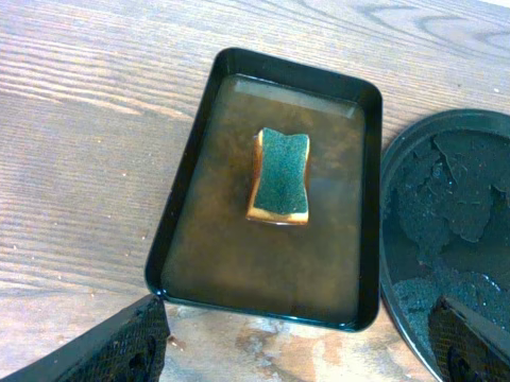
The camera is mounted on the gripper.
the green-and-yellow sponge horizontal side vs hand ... Left
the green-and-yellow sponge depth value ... 32.5 centimeters
